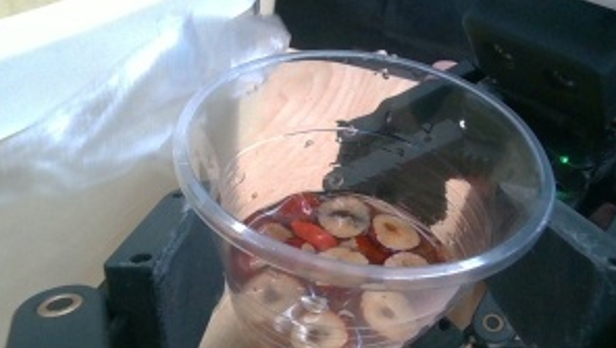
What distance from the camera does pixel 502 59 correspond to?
0.465 ft

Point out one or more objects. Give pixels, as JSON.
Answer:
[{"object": "cup", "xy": [363, 253]}]

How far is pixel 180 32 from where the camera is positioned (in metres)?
0.12

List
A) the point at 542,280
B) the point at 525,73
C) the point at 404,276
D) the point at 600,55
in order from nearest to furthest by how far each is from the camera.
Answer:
the point at 404,276, the point at 542,280, the point at 600,55, the point at 525,73

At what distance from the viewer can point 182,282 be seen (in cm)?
7.7

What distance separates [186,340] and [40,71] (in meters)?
0.06

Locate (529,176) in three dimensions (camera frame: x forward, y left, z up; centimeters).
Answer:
(8.2, -4.1, 0.0)

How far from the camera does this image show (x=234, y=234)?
6.6 cm

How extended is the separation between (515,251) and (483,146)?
3.1cm

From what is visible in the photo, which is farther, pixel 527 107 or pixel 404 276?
pixel 527 107

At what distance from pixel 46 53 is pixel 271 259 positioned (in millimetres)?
60

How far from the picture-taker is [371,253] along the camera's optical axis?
99 mm

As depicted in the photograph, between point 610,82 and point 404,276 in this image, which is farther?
point 610,82

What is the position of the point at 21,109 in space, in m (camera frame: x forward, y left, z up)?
(0.085, 0.053, 0.012)

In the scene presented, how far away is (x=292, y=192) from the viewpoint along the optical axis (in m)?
0.12

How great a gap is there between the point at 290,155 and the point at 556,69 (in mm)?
80

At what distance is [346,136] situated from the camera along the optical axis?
0.11 metres

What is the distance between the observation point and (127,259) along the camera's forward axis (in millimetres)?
71
